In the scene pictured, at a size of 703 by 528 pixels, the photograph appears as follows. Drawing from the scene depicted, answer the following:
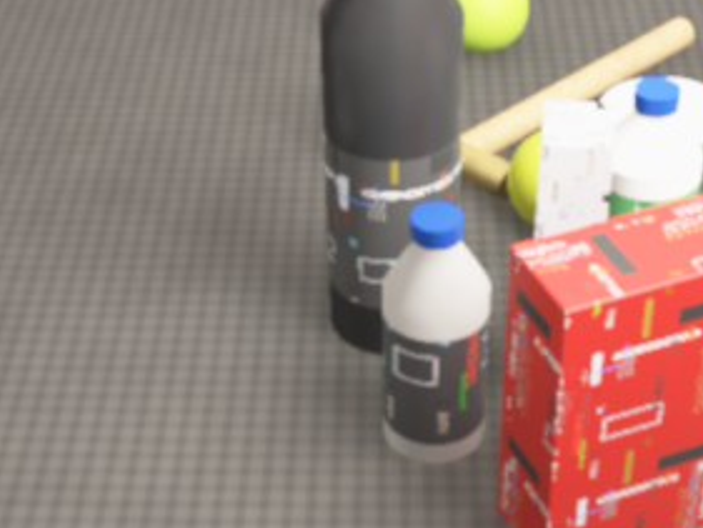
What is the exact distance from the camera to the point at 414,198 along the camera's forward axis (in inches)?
38.26

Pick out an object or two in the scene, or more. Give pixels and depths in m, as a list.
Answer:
- bottle (434,341): 0.904 m

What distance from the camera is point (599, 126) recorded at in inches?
35.46

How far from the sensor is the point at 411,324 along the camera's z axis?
35.46 inches

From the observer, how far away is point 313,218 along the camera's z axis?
46.37 inches

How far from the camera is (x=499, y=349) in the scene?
3.443 ft

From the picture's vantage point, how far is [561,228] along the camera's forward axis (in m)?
0.919
